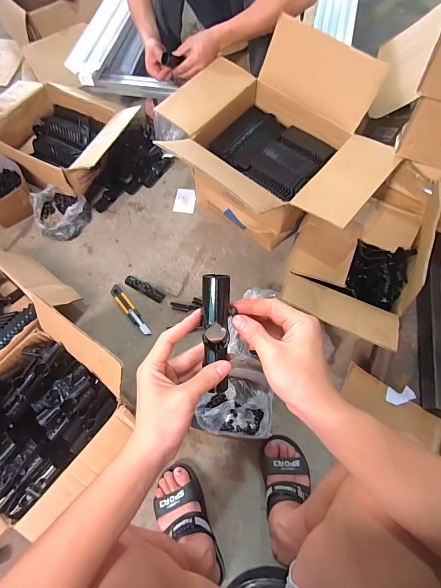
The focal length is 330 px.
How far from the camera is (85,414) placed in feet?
2.17

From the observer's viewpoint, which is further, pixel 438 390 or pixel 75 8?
pixel 75 8

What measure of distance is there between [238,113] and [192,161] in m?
0.32

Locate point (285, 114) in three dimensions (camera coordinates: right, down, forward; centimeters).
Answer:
(17.4, -48.0, 94.8)

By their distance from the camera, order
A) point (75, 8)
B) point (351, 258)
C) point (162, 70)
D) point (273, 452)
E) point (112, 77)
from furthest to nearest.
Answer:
1. point (75, 8)
2. point (112, 77)
3. point (162, 70)
4. point (351, 258)
5. point (273, 452)

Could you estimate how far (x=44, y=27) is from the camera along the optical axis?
136.7 centimetres

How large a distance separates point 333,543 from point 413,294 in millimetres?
523

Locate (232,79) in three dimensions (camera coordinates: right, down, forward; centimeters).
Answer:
(2.7, -56.5, 93.3)

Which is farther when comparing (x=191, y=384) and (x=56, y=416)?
(x=56, y=416)

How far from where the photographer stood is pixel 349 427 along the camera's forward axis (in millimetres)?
297

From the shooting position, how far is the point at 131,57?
1248mm

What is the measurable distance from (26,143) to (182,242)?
2.112 ft

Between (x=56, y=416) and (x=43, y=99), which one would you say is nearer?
(x=56, y=416)

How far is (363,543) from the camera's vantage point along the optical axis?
36.6 cm

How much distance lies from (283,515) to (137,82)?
1.36m

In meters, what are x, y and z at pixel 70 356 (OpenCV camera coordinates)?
(-0.346, 0.147, 0.722)

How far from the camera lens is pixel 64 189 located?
3.506 feet

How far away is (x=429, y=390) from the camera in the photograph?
0.79 meters

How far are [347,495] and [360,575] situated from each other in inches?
3.39

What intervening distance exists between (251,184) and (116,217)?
0.52 meters

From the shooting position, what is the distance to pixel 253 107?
0.98 meters

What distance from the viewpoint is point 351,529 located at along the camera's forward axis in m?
0.38

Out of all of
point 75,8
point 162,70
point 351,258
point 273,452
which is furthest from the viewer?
point 75,8
